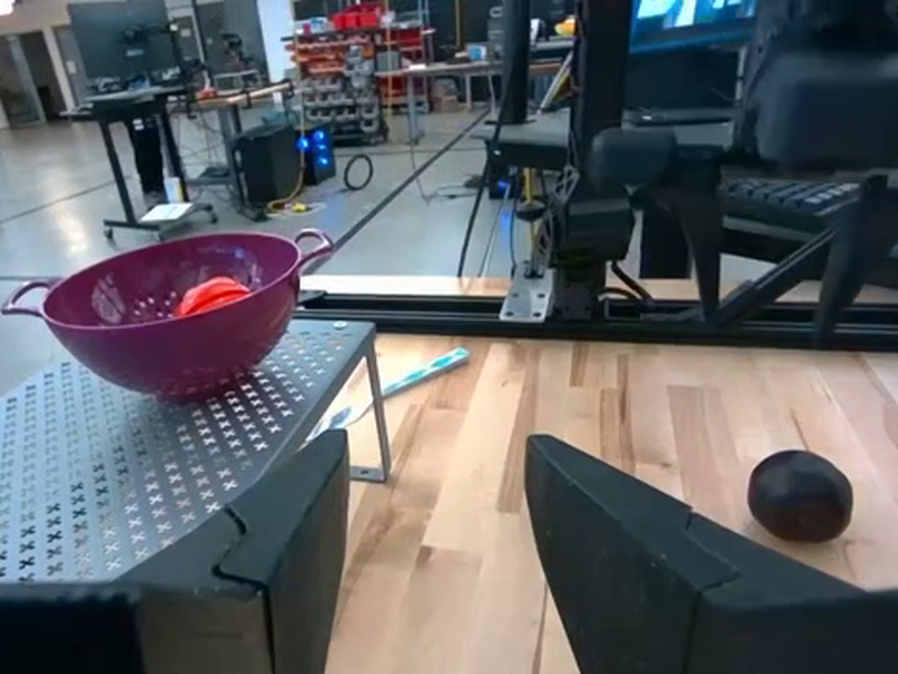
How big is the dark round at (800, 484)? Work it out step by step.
Physical span ≈ 5.6 cm
Endpoints: (800, 451), (800, 541)
Span in pixels = 541 - 451 = 90 px
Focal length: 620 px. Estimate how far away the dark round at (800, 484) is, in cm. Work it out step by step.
Distance = focal length * physical span / span in pixels = 620 * 5.6 / 90 = 38.6 cm
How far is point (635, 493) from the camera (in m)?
0.080
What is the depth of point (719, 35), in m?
0.962
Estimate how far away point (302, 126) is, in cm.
459.3
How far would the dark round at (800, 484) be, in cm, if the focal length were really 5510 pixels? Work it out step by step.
Distance = focal length * physical span / span in pixels = 5510 * 5.6 / 90 = 342.8 cm
